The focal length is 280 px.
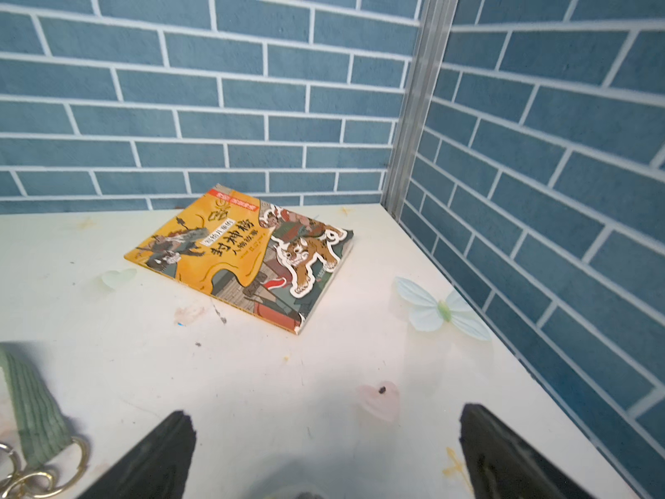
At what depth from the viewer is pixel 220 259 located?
1.101 ft

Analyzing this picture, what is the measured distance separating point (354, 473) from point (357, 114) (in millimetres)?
430

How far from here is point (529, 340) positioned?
1.064ft

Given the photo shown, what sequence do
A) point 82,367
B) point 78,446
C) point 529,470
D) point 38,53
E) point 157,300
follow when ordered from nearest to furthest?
point 529,470 → point 78,446 → point 82,367 → point 157,300 → point 38,53

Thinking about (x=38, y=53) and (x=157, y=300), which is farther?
(x=38, y=53)

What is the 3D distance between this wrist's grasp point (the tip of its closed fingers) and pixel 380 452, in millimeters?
142

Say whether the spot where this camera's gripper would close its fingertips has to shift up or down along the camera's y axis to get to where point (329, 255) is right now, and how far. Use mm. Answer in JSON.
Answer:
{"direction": "up", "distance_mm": 46}

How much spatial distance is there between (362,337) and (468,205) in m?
0.25

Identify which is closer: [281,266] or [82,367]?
[82,367]

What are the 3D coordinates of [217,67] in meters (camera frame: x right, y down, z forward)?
(-0.155, -0.226, 0.376)

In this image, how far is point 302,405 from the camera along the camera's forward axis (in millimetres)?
220

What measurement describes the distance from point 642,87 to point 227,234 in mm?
417

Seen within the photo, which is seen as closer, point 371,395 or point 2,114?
point 371,395

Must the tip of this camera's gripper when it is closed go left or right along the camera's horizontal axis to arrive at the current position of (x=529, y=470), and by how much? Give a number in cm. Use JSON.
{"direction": "right", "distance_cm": 4.9}

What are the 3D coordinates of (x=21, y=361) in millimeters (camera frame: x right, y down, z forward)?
(-253, 85, 212)

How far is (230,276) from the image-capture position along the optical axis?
31.6 cm

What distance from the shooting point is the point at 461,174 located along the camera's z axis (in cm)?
42.6

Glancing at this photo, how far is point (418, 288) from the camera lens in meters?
0.36

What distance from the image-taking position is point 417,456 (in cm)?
20.3

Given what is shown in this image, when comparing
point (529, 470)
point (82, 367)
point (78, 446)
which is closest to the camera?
point (529, 470)

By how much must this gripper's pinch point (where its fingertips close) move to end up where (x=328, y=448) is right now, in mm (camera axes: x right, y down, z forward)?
(1, 81, 105)

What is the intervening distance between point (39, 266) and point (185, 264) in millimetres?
156

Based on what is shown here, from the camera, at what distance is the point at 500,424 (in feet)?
0.27

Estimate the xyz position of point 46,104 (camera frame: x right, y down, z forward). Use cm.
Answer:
(-36.8, -17.3, 34.8)

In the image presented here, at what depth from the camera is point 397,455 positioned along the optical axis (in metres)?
0.20

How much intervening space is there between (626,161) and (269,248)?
34.6 cm

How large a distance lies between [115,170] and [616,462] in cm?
65.6
